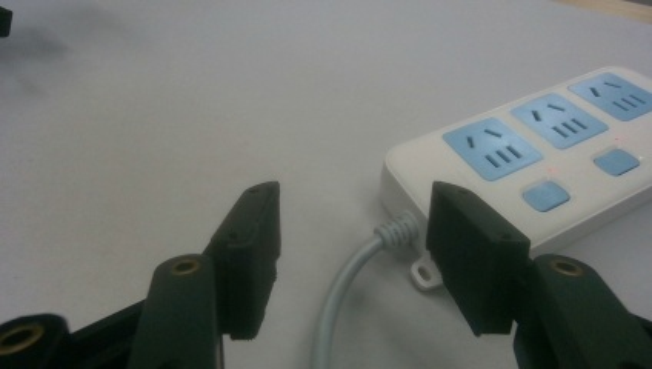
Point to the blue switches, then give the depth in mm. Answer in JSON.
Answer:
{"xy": [545, 194], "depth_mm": 138}

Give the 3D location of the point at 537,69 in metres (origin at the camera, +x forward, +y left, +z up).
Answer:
(0.245, -0.156, 0.084)

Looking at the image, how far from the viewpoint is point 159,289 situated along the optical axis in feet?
0.201

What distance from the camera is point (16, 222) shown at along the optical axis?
17.9 cm

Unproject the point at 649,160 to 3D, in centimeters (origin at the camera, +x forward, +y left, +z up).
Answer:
(14.7, -14.4, 1.0)

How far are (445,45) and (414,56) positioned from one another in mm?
31

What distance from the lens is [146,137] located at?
0.713 feet

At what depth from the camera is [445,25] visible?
0.292 meters

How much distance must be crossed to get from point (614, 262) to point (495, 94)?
0.126 metres

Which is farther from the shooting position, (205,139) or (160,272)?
(205,139)

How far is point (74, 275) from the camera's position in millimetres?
157

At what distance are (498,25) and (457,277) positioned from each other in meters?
0.285

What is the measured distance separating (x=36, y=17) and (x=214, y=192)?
0.326 metres

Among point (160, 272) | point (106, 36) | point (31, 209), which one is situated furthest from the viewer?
point (106, 36)

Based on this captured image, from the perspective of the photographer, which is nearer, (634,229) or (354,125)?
(634,229)

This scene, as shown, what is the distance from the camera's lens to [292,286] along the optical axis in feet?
0.492

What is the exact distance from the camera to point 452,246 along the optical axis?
0.086m

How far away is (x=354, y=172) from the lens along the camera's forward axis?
0.624 feet
